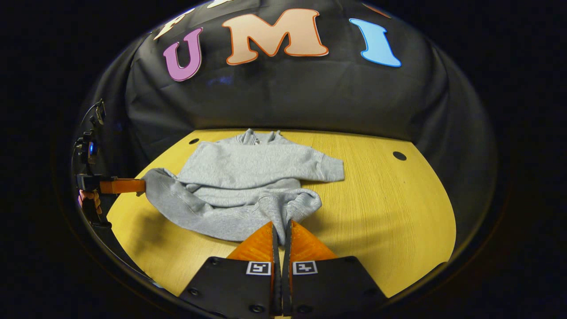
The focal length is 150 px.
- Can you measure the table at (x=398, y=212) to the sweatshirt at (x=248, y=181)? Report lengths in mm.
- 343mm
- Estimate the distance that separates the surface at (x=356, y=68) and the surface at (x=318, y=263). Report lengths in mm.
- 562mm
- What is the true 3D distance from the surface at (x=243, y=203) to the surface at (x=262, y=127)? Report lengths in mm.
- 397mm
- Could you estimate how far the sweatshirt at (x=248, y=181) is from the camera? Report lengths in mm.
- 303mm
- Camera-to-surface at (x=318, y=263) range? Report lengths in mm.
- 63mm
